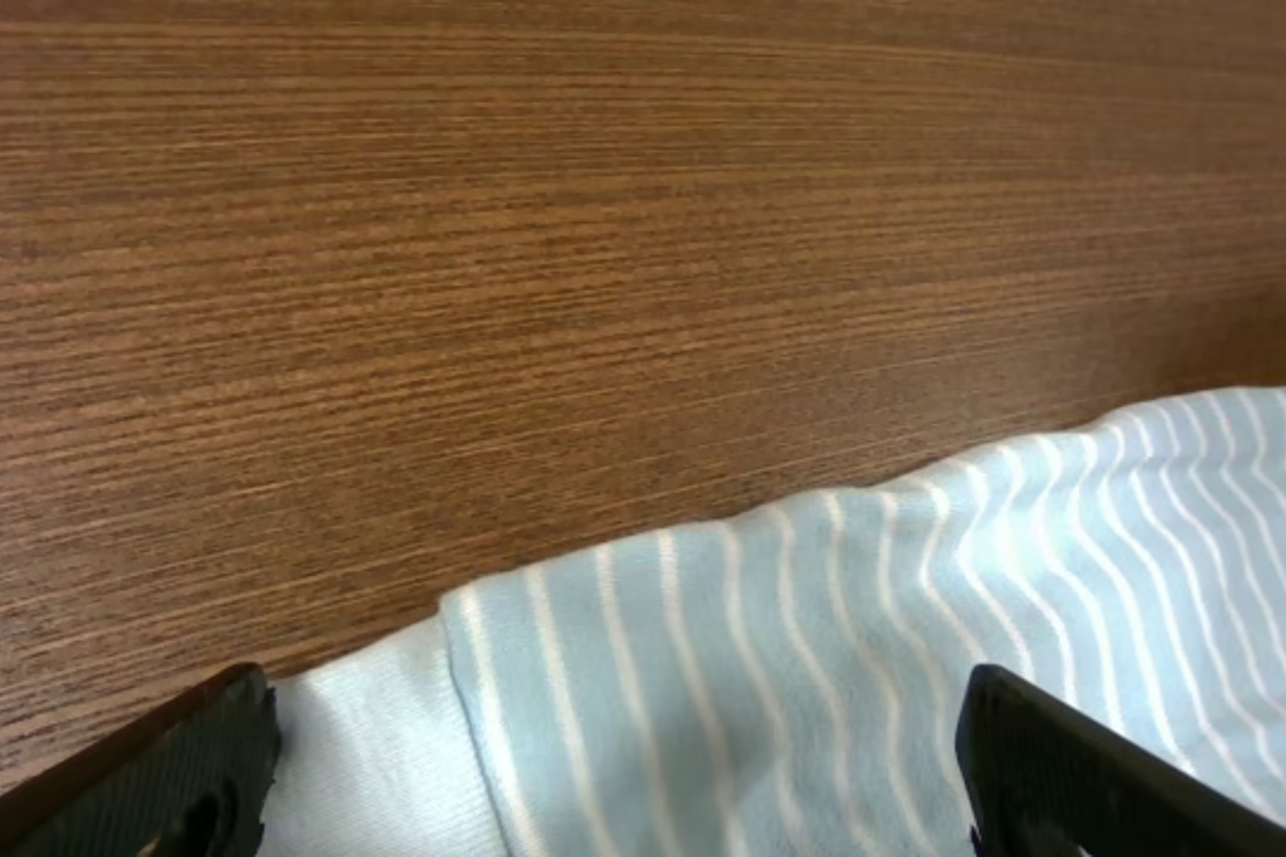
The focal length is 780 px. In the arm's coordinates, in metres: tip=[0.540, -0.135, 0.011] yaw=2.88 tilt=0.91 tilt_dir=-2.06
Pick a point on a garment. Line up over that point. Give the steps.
Garment: pixel (694, 679)
Where the gripper would land: (575, 715)
Offset right in the picture ≈ 0.019 m
Offset up in the picture ≈ 0.006 m
Picture right, in the arm's axes = (cos(yaw), sin(yaw)) = (cos(2.88), sin(2.88)) = (-0.966, 0.259)
Picture up, in the arm's axes = (-sin(yaw), cos(yaw)) = (-0.259, -0.966)
Move = offset right * picture right + offset up * picture up = 0.019 * (-0.966, 0.259) + 0.006 * (-0.259, -0.966) = (-0.020, -0.001) m
Target = tip + move = (0.540, -0.135) + (-0.020, -0.001) = (0.520, -0.136) m
Length of the move = sqrt((-0.020)^2 + (-0.001)^2) = 0.02002 m
Lined up before moving (within 0.02 m)? 0.02002 >= 0.02, so no
